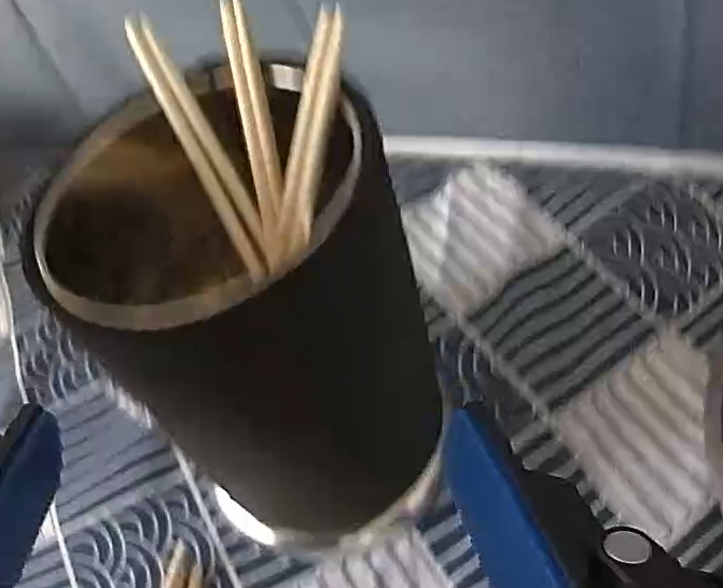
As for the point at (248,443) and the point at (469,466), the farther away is the point at (248,443).
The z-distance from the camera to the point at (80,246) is 190 millimetres.
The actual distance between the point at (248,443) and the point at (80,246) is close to 79 millimetres.
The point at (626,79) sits 302 millimetres from the camera.
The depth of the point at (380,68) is 344 millimetres.
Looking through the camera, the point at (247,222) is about 213 millimetres away.
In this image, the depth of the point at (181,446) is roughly 198 millimetres.
